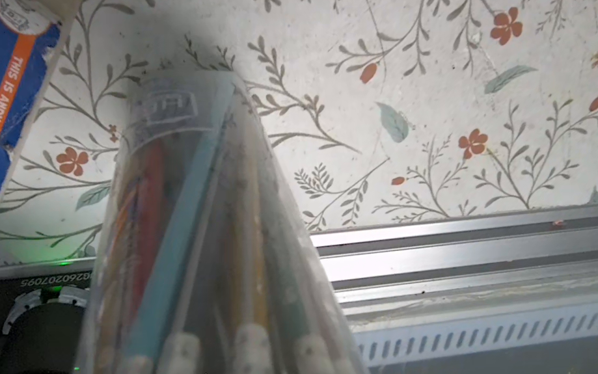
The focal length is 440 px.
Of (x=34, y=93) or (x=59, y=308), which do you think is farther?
(x=59, y=308)

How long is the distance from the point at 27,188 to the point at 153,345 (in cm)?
19.8

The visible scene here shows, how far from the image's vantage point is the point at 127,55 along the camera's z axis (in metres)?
0.21

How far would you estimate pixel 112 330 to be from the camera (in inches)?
2.94

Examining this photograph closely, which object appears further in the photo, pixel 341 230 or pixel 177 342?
pixel 341 230

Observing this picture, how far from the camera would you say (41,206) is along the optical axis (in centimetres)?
22.7

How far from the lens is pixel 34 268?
24.1 cm

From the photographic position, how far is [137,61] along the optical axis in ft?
0.69

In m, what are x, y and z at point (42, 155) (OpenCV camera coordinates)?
(-0.136, -0.016, 0.216)

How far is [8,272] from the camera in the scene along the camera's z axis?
0.779 feet

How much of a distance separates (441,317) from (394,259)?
3.10 inches

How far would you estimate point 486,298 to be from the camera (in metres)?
0.36

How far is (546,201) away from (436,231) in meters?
0.08

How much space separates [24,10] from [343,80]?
0.511 feet

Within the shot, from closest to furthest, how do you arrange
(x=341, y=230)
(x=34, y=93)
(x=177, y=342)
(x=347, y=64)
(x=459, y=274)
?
(x=177, y=342) → (x=34, y=93) → (x=347, y=64) → (x=341, y=230) → (x=459, y=274)

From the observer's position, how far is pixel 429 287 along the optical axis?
34.0 centimetres

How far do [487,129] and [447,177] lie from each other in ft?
0.11

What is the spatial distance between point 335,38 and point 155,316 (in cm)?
19.1

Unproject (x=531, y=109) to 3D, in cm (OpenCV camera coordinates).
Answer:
(13.7, -4.2, 29.0)

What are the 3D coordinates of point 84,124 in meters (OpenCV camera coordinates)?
(-0.112, -0.030, 0.216)

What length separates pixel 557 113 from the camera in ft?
0.97

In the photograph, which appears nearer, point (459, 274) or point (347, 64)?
point (347, 64)

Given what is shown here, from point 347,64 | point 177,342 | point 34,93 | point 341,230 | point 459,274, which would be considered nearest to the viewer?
point 177,342
